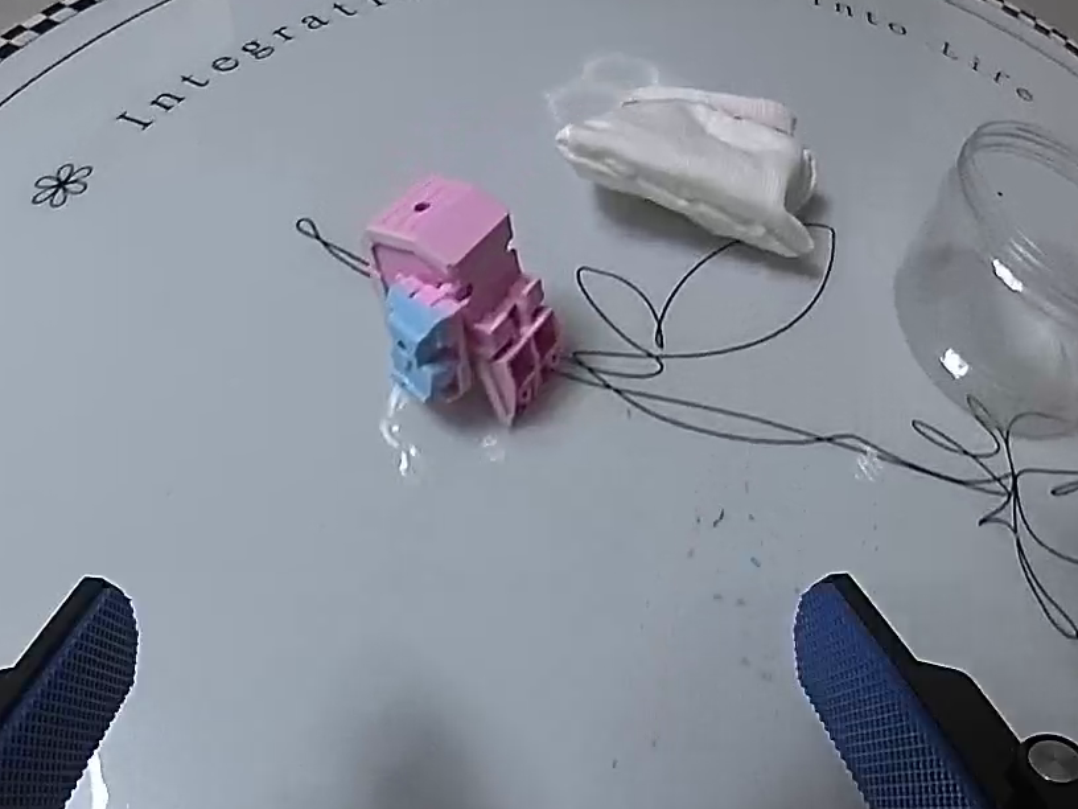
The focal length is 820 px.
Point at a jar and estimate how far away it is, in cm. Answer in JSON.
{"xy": [1011, 266], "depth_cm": 18.4}
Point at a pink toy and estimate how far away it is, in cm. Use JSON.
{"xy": [468, 320], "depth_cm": 18.5}
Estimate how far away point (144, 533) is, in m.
0.184
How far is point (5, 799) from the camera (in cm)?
6.8
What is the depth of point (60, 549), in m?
0.180
